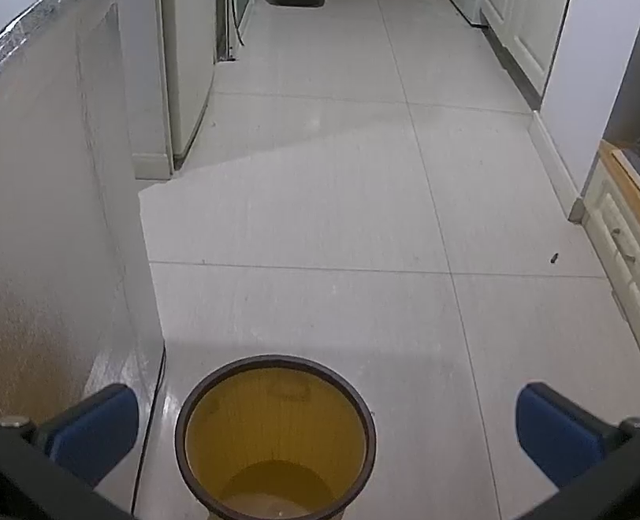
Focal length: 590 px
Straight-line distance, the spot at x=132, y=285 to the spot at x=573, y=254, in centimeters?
105.6 cm
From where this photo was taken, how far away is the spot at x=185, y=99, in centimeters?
144.8 cm
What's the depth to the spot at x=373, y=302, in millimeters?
1213 mm
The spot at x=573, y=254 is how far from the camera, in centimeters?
136.5 cm
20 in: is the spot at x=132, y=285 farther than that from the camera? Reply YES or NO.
YES
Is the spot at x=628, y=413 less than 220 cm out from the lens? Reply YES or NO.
YES
